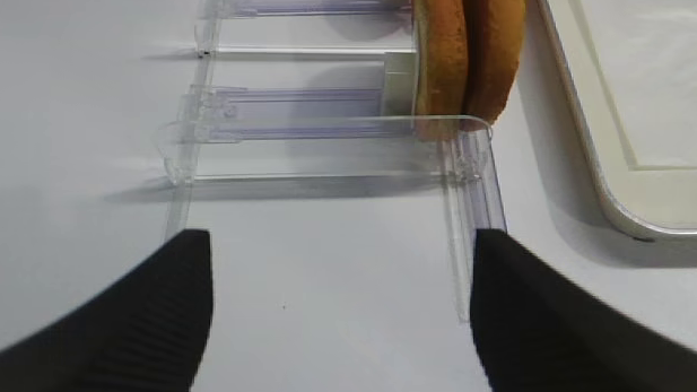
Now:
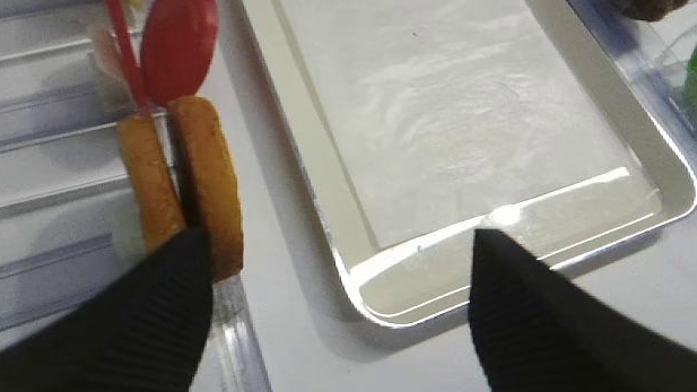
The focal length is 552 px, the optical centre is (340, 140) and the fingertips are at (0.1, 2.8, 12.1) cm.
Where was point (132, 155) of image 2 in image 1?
out of view
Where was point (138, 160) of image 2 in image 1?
out of view
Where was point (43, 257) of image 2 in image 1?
[314, 94]
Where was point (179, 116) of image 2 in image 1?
out of view
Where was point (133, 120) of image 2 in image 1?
out of view
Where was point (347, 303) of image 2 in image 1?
[602, 195]
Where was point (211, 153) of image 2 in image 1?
out of view
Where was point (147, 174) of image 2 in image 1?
out of view
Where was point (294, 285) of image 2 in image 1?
[535, 174]
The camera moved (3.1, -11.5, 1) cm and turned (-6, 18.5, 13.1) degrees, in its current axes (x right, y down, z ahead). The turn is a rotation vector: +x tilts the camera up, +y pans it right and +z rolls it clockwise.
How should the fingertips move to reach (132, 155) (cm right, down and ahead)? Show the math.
In image 1: out of view, so can't triangulate
Estimated depth ≈ 25.2 cm
Right of the camera = (x - centre x) * depth / focal length = (132 - 340) * 25.2 / 552 = -9.5 cm
Down from the camera = (y - centre y) * depth / focal length = (155 - 140) * 25.2 / 552 = 0.7 cm
From the fingertips = (right, down, depth) - fingertips = (-9.5, 0.7, 25.2) - (0.1, 2.8, 12.1) = (-9.6, -2.1, 13.1) cm
Between the fingers? no
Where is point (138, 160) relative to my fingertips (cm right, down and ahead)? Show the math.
In image 1: out of view, so can't triangulate
Estimated depth ≈ 25.0 cm
Right of the camera = (x - centre x) * depth / focal length = (138 - 340) * 25.0 / 552 = -9.1 cm
Down from the camera = (y - centre y) * depth / focal length = (160 - 140) * 25.0 / 552 = 0.9 cm
From the fingertips = (right, down, depth) - fingertips = (-9.1, 0.9, 25.0) - (0.1, 2.8, 12.1) = (-9.2, -1.9, 12.9) cm
Between the fingers? no
